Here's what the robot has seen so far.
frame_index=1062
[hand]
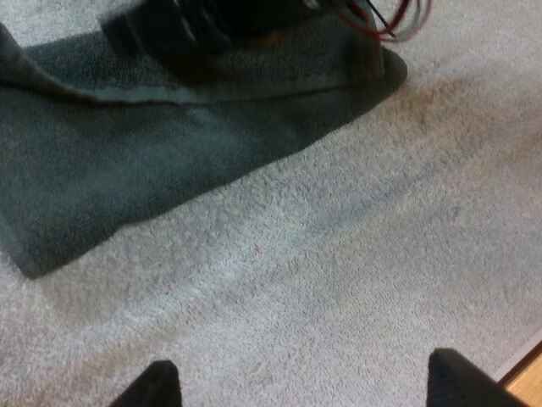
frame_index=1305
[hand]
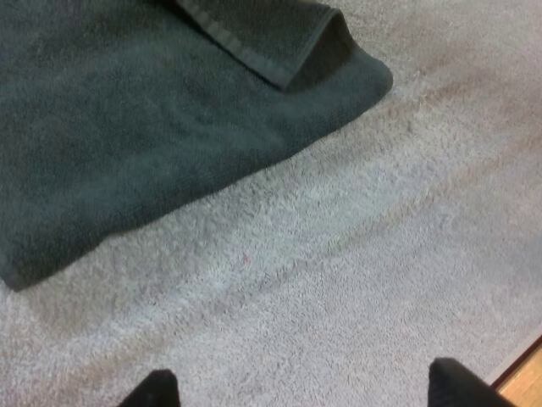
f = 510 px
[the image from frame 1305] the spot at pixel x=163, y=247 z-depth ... 30.1 cm
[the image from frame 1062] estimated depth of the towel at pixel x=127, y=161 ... 29.7 cm
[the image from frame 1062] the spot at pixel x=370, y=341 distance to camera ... 32.6 cm
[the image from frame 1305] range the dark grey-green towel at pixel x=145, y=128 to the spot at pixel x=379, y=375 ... 21.3 cm
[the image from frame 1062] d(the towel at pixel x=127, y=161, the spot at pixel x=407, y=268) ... 19.2 cm
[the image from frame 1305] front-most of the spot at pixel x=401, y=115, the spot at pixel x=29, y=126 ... The spot at pixel x=29, y=126
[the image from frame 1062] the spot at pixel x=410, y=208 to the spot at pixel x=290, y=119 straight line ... 10.3 cm
